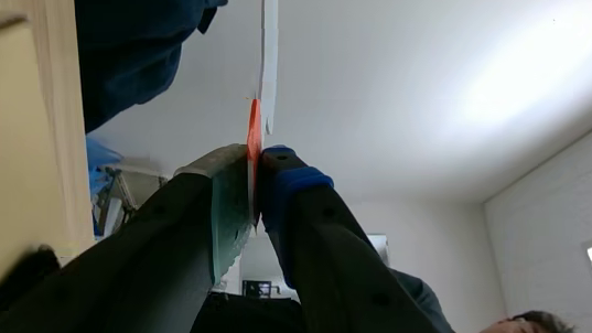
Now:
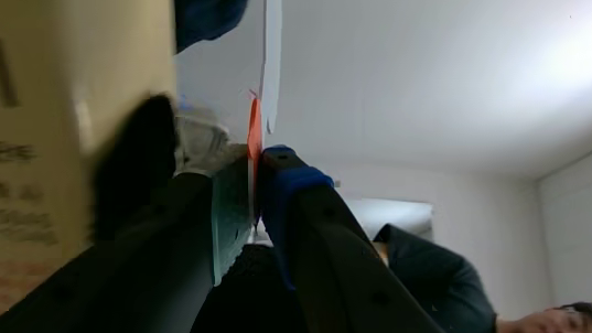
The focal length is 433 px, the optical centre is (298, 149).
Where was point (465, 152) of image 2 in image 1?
[412, 182]
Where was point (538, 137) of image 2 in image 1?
[478, 162]
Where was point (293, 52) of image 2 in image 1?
[235, 97]
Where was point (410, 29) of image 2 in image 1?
[348, 70]
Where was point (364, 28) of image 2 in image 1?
[303, 71]
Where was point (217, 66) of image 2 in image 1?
[158, 115]
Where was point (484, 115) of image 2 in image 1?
[426, 146]
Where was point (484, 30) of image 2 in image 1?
[418, 67]
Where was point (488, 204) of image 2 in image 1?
[439, 230]
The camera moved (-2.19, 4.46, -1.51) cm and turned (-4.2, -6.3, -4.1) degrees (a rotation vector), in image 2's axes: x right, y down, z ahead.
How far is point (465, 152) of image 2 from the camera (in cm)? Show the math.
In image 1: (412, 182)
Lens distortion: small
With the camera's turn undone = (412, 182) rotated by (4.2, 6.3, 4.1) degrees = (462, 161)
Disparity in y = 161 - 152 = 9 px, too small to triangulate
Depth by eye ≈ 223.0 cm
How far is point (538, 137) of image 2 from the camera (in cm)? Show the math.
In image 1: (478, 162)
Lens distortion: small
With the camera's turn undone = (478, 162) rotated by (4.2, 6.3, 4.1) degrees = (536, 145)
Disparity in y = 145 - 137 = 8 px, too small to triangulate
Depth by eye ≈ 200.4 cm
